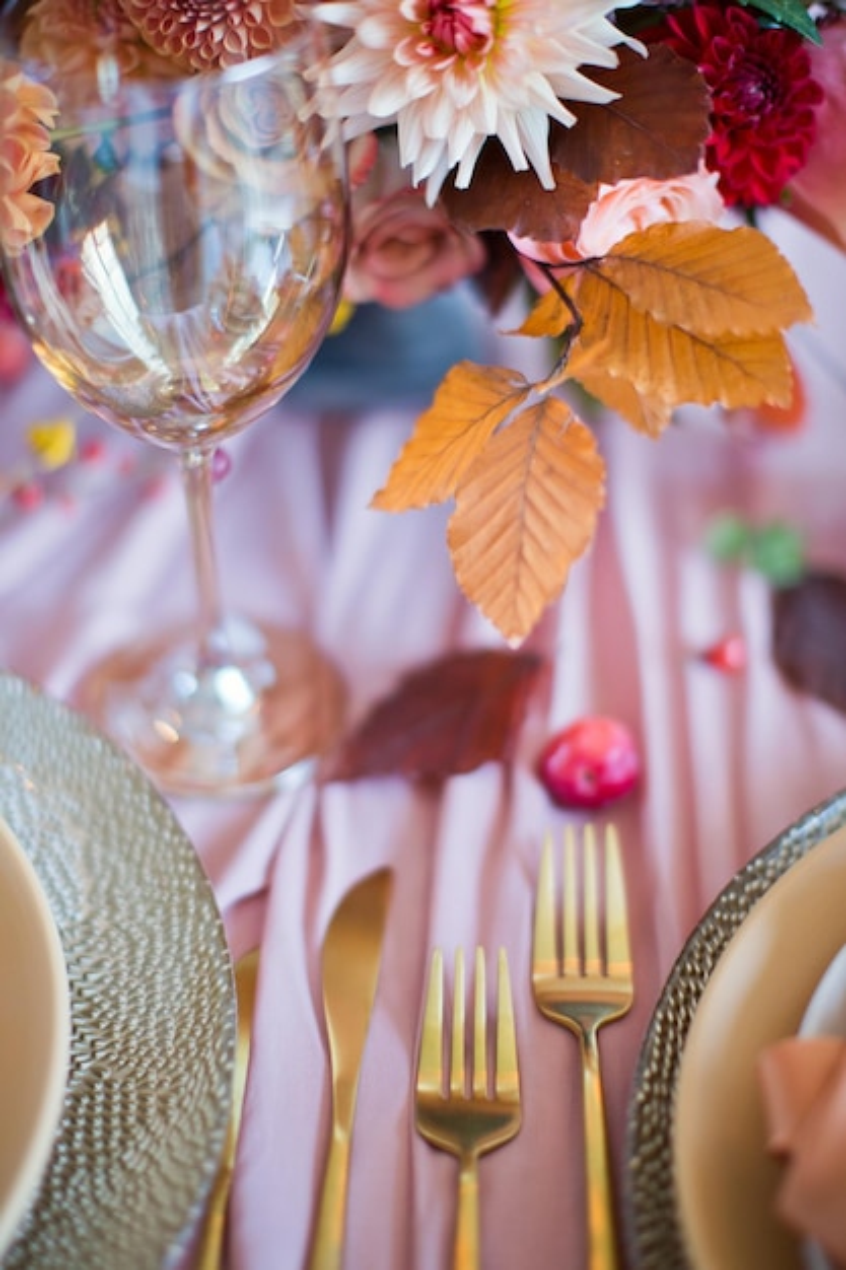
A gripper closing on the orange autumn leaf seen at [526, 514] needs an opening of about 3.9 cm.
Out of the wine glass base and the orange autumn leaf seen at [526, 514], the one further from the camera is the wine glass base.
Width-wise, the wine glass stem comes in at 0.7 cm.
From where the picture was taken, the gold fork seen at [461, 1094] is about 50.7 cm away.
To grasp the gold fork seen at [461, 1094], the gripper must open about 2.6 cm.
